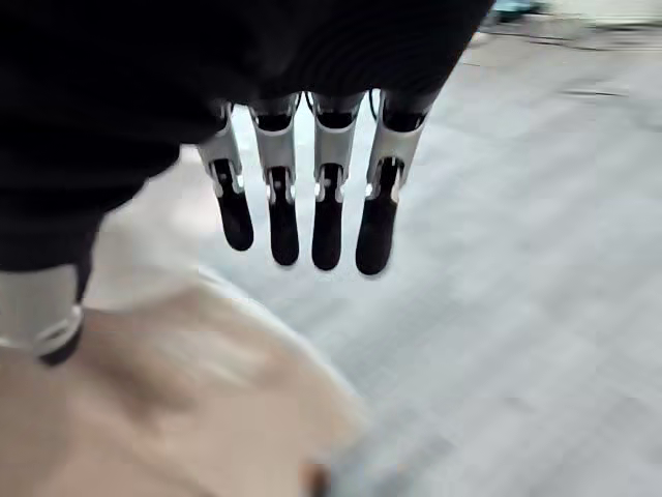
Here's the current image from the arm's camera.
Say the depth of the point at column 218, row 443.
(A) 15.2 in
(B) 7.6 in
(B)
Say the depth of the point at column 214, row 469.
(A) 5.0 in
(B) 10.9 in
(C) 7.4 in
(C)
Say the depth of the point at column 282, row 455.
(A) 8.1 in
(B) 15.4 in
(A)
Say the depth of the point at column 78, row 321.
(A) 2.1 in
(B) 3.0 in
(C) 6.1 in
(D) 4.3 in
(D)
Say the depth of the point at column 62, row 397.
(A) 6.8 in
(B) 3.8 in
(A)
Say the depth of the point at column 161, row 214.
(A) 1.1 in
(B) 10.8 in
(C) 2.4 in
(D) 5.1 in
(B)
